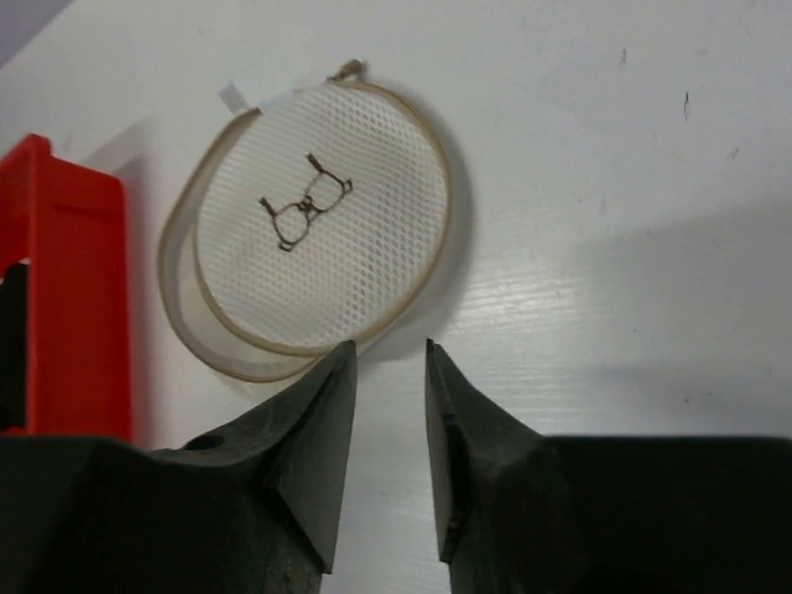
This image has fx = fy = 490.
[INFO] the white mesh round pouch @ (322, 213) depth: 10.5 inches.
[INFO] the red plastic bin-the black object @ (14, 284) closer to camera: The red plastic bin.
